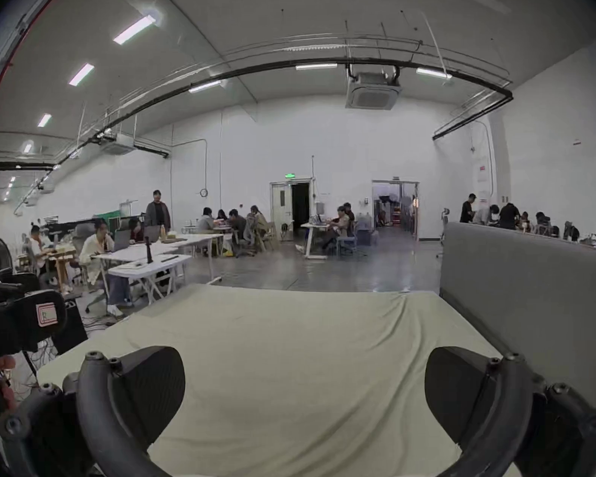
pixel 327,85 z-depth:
5.97 m
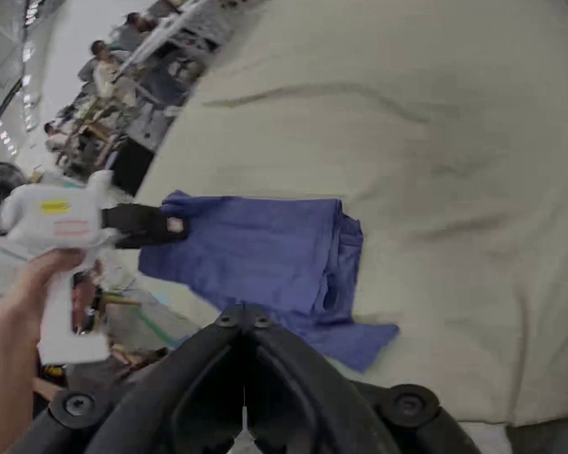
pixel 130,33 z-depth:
1.31 m
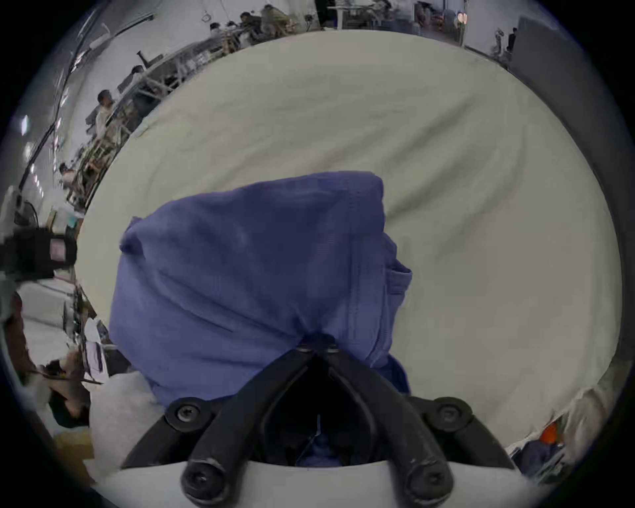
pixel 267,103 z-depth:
0.21 m
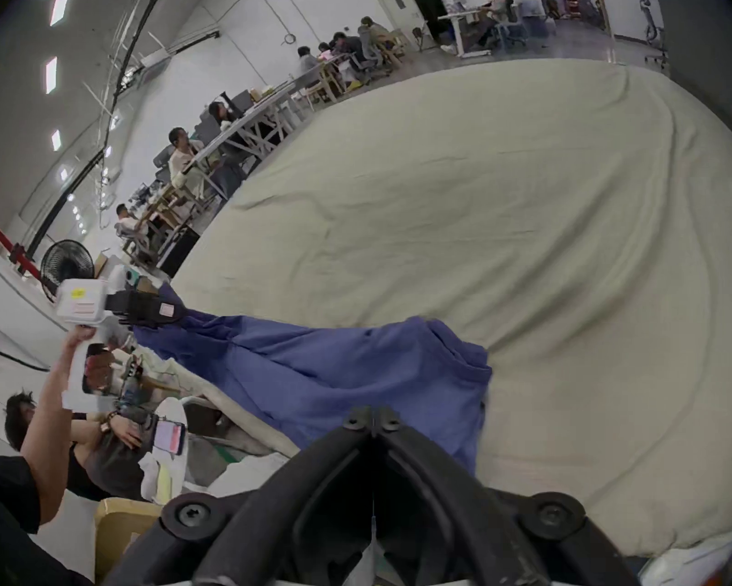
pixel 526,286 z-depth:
0.26 m
